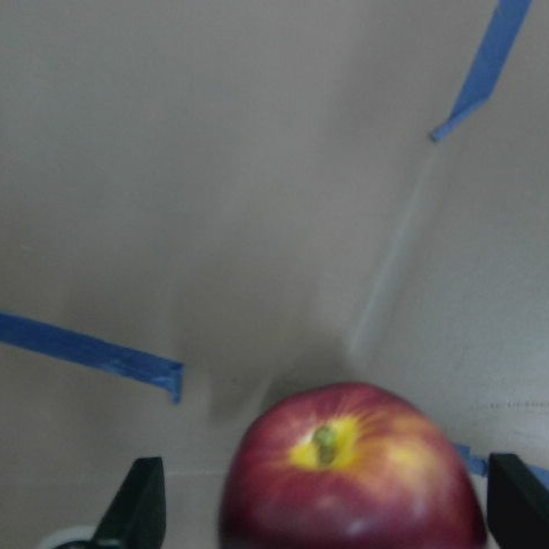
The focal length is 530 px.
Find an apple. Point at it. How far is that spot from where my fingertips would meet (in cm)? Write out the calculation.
Where the fingertips would meet: at (322, 466), depth ≈ 16.0 cm
Apple: at (342, 468), depth ≈ 13.2 cm
Forward = object depth − fingertip depth = 13.2 − 16.0 = -2.8 cm
Right of the fingertips ≈ 0.3 cm
Down from the fingertips ≈ -1.0 cm
Distance = √(forward² + right² + down²) = √((-2.8)² + 0.3² + (-1.0)²) = 3.0 cm
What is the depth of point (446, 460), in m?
0.140
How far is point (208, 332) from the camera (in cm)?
15.8
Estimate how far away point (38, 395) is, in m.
0.155
